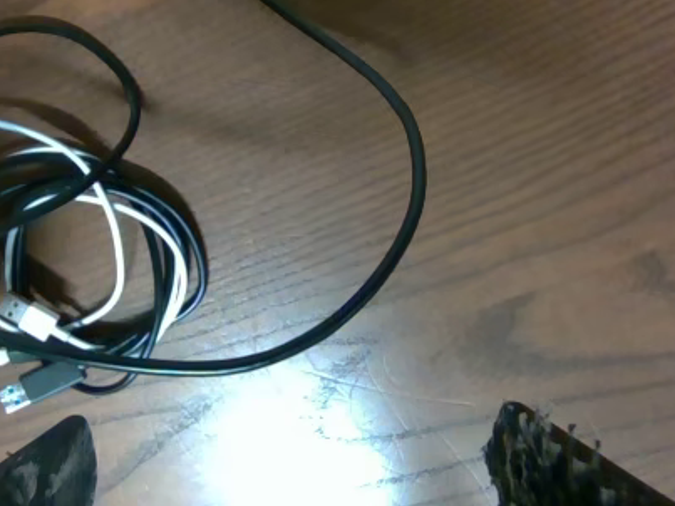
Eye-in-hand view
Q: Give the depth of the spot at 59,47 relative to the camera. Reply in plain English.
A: Approximately 23.6 centimeters.
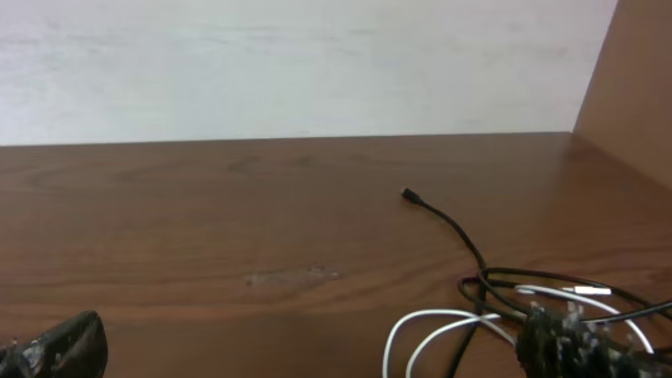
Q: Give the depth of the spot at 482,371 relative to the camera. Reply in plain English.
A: Approximately 29.0 centimeters.
